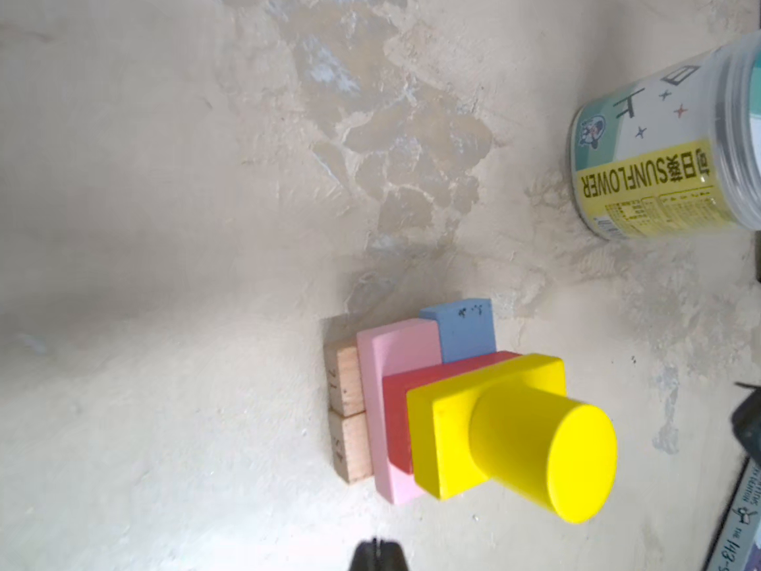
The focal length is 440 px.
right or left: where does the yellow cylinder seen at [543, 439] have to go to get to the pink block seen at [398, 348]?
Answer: left
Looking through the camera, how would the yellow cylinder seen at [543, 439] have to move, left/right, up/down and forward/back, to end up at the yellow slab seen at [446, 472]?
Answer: left by 23 mm, down by 16 mm, forward by 18 mm
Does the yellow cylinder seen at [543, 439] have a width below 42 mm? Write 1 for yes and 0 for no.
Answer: 1
